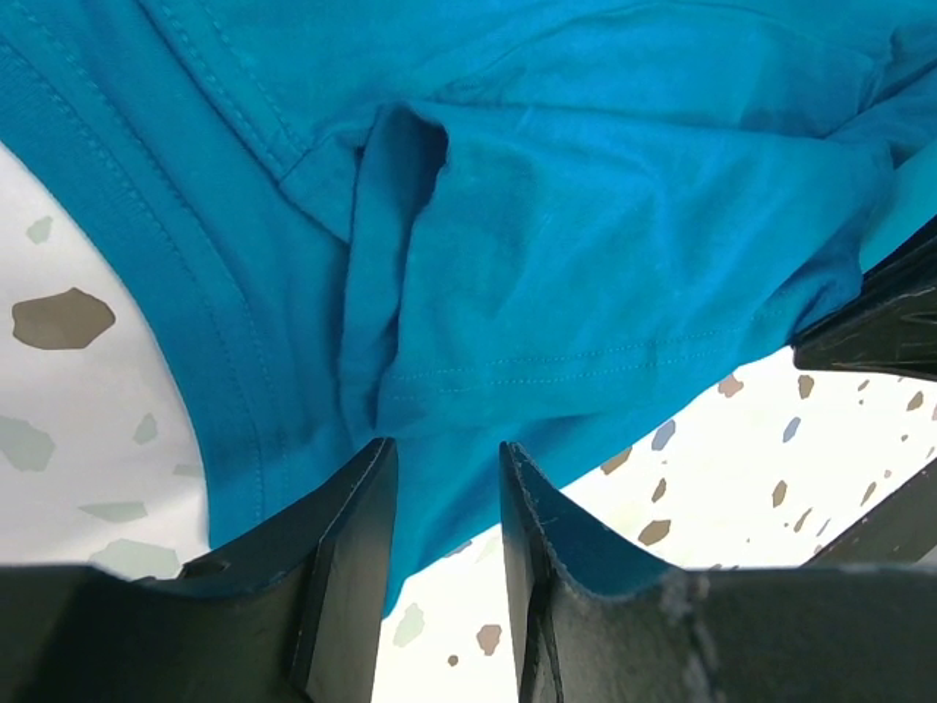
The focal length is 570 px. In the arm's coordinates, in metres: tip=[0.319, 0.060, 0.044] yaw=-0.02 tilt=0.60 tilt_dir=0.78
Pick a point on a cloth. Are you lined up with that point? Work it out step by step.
Cloth: pixel (349, 204)
Spot straight below the gripper: (412, 408)
Offset right in the picture: about -0.013 m
Offset up in the picture: about 0.059 m
Picture right, in the arm's axes = (cos(yaw), sin(yaw)) = (cos(-0.02), sin(-0.02)) = (1.000, -0.020)
Picture up, in the arm's axes = (-sin(yaw), cos(yaw)) = (0.020, 1.000)
Move = offset right * picture right + offset up * picture up = -0.013 * (1.000, -0.020) + 0.059 * (0.020, 1.000) = (-0.012, 0.059) m
New position = tip + move = (0.319, 0.060) + (-0.012, 0.059) = (0.307, 0.119) m
Distance to move = sqrt((-0.012)^2 + 0.059^2) = 0.060 m
Lined up (within 0.02 m)? 0.060 >= 0.02, so no
